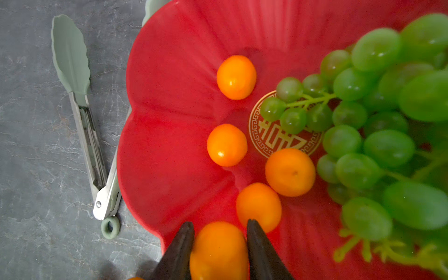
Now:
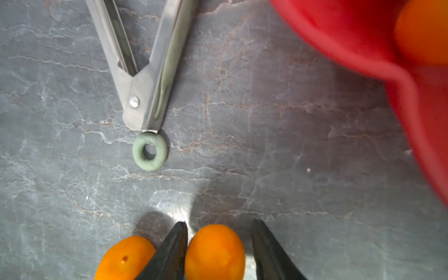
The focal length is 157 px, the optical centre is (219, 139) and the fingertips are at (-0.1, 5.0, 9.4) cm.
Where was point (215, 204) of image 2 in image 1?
[144, 264]
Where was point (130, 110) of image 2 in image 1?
[96, 208]
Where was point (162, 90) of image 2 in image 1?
[112, 198]
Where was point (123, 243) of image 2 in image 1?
out of view
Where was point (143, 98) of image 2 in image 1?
[103, 202]
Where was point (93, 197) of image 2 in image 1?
[80, 251]
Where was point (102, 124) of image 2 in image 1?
[88, 206]
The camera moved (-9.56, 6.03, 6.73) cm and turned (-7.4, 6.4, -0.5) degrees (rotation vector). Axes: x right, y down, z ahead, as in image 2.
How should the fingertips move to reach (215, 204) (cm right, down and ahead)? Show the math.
Match in image 1: (144, 264)
Lens distortion: small
With the camera's turn undone = (144, 264) rotated by (7.4, -6.4, 0.5) degrees = (128, 239)
Parallax in x = 128 - 215 = -87 px
Pixels from centre = 128 - 219 = -91 px
Depth = (focal length * move right - pixels from centre * move ahead) / parallax = (157 * (-9.56) - (-91) * 6.73) / (-87) = (-1500.92 - (-612.43)) / (-87) = -888.49 / (-87) = 10.2 cm
Right of the camera: about -0.2 cm
Down from the camera: about 4.0 cm
Offset = (right, down, depth) - fingertips = (-0.2, 4.0, 10.2) - (-0.1, 5.0, 9.4) = (-0.1, -1.0, 0.8) cm
Between the fingers? maybe
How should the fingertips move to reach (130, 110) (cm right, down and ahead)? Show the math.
Match in image 1: (96, 208)
Lens distortion: small, but non-square pixels can throw off triangulation
Estimated depth: about 8.7 cm
Right of the camera = (x - centre x) * depth / focal length = (130 - 219) * 8.7 / 157 = -4.9 cm
Down from the camera = (y - centre y) * depth / focal length = (110 - 139) * 8.7 / 157 = -1.6 cm
Offset = (right, down, depth) - fingertips = (-4.9, -1.6, 8.7) - (-0.1, 5.0, 9.4) = (-4.8, -6.6, -0.7) cm
Between the fingers? no
